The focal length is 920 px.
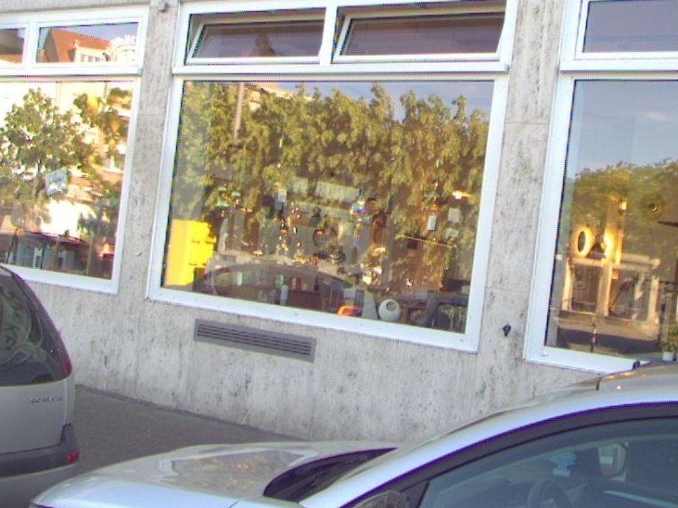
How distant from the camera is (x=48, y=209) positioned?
9771 millimetres

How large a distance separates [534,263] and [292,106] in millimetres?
9564

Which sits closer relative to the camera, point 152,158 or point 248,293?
point 152,158

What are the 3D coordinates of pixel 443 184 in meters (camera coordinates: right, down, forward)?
(1.49, -0.93, 12.93)

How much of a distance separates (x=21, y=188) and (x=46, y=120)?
1.86 m

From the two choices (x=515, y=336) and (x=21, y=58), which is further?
(x=21, y=58)

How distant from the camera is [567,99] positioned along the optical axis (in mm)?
6404

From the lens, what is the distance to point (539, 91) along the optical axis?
6.45m

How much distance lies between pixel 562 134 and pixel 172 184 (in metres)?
3.57

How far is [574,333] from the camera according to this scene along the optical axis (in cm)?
712

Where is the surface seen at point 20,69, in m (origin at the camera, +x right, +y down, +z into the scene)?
(-3.85, -2.15, 11.30)

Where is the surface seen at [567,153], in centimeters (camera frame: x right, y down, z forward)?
(159, -67, 634)

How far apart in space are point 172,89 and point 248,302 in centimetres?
199

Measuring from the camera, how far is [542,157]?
6397 mm

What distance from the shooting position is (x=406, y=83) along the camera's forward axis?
7095mm

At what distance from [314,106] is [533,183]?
9.27 m

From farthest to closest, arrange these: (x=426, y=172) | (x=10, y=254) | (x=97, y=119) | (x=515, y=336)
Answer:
(x=97, y=119)
(x=426, y=172)
(x=10, y=254)
(x=515, y=336)

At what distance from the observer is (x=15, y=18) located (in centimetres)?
962

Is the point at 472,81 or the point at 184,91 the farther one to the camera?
the point at 184,91

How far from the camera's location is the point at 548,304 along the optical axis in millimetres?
6364

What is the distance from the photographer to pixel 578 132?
6.66 metres

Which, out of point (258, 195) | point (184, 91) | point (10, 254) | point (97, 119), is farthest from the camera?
point (258, 195)

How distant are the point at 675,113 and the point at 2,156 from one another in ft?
26.9
